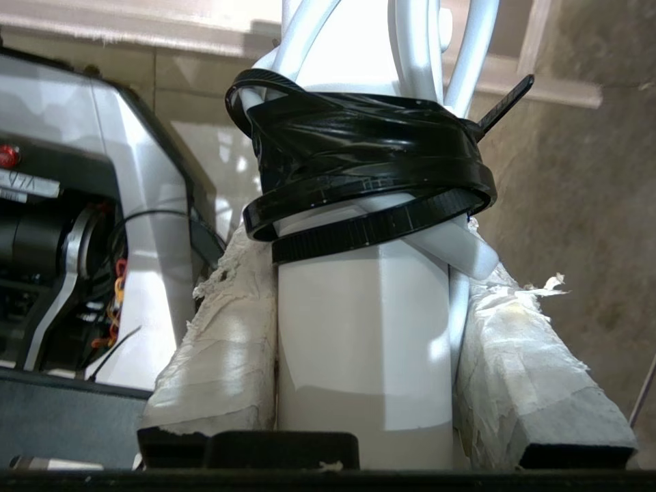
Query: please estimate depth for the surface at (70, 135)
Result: Around 21.3 inches.
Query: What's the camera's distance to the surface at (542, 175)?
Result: Around 23.4 inches.
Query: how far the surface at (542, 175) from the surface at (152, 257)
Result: Around 21.2 inches.
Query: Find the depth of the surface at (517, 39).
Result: Around 17.7 inches.
